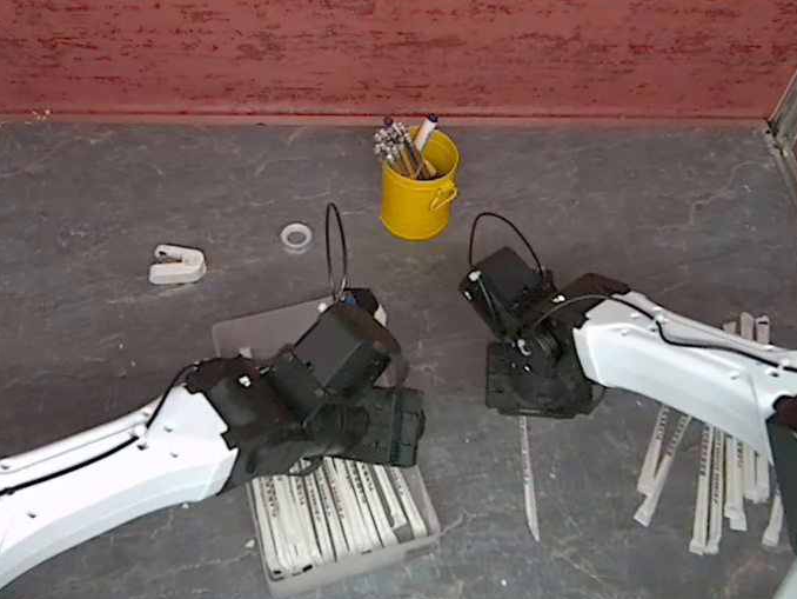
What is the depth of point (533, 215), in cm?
113.7
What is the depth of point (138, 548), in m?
0.86
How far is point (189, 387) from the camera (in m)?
0.58
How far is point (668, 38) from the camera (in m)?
1.16
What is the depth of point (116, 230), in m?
1.11
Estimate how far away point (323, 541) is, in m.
0.85
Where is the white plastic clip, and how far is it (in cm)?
(172, 265), 105.4 cm
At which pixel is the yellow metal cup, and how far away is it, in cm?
(413, 206), 106.0 cm
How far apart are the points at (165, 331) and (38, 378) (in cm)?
15.1
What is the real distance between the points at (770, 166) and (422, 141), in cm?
51.9
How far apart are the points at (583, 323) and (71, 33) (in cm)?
81.4
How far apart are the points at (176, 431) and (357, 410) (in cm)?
21.2
